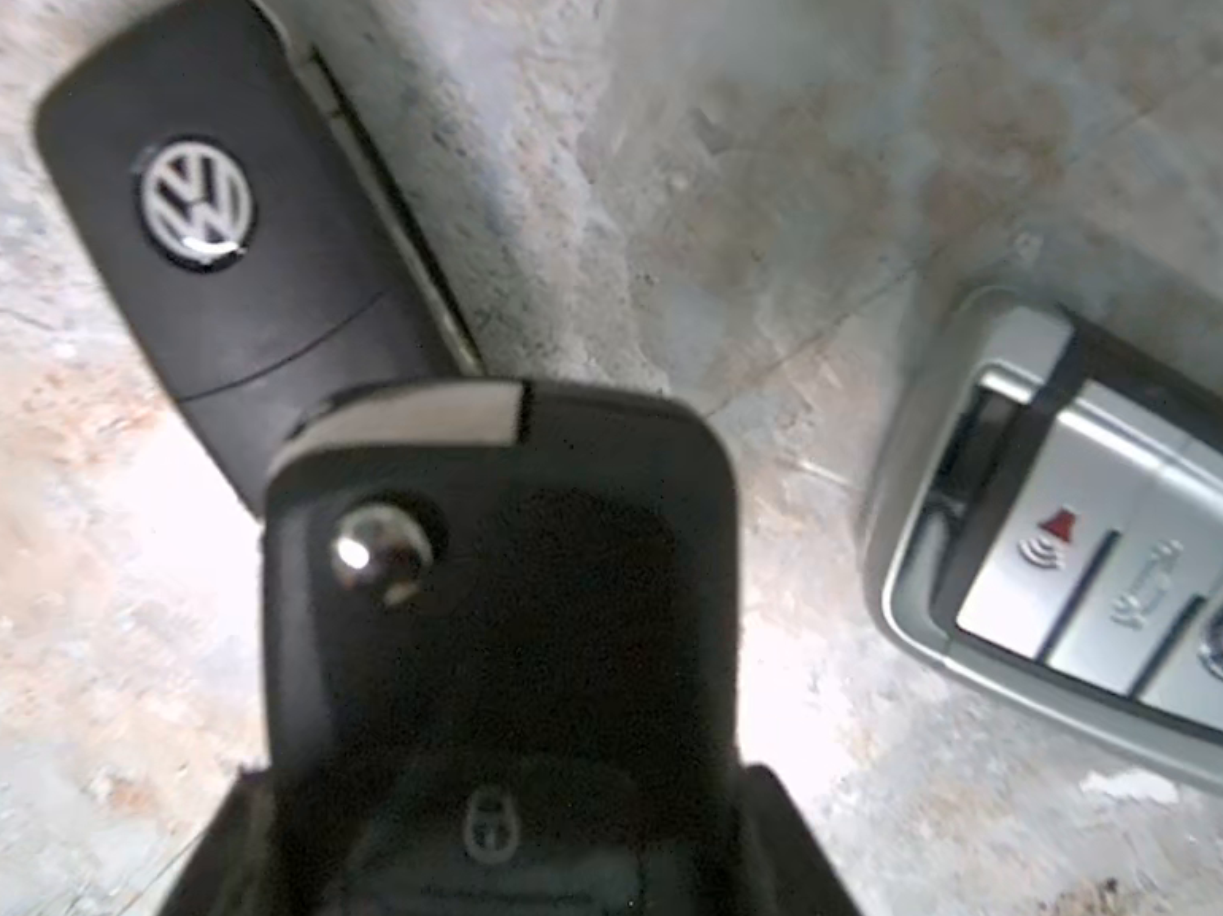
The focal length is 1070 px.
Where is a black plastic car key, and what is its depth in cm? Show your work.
Position in the image: (243, 226)
Edge pixels: (119, 307), (374, 166)
Size in pixels = sqrt((374 - 119)^2 + (307 - 166)^2) = 291 px
Physical size: about 3.4 cm
Depth = focal length * physical size / size in pixels = 1070 * 3.4 / 291 = 12.5 cm
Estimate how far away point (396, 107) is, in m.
0.13
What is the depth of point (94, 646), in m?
0.15
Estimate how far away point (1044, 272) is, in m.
0.13
